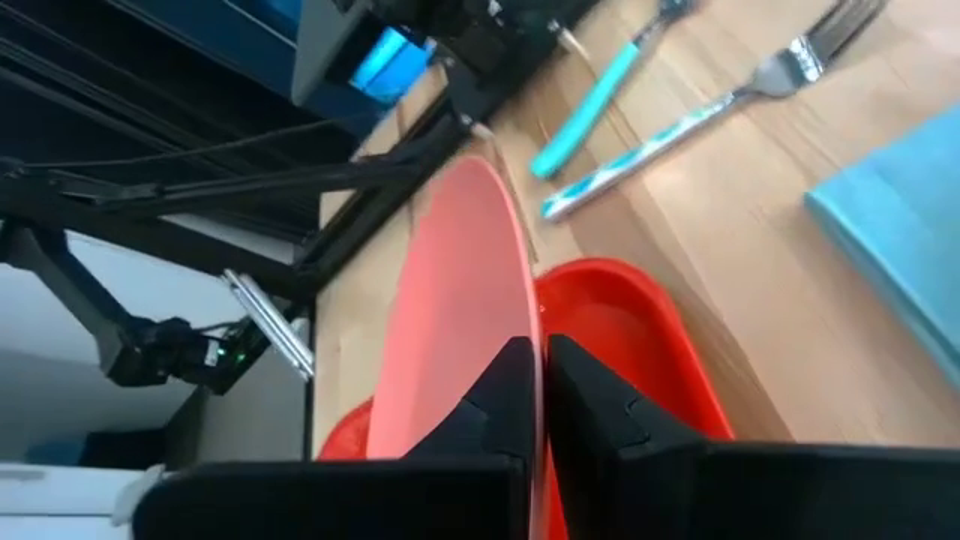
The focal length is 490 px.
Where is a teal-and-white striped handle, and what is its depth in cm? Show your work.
Location: (605, 177)
Opposite edges: (542, 215), (740, 93)
Size in the image = √((740 - 542)² + (215 - 93)²) = 233 px
Actual size ≈ 13.8 cm
Depth = focal length · actual size / size in the image = 490 · 13.8 / 233 = 29.0 cm
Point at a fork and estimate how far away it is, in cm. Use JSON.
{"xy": [791, 69], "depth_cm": 24.9}
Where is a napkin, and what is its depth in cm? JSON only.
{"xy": [885, 207], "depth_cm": 19.4}
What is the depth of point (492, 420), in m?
0.07
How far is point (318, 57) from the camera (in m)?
0.78
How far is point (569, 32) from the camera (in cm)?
39.7
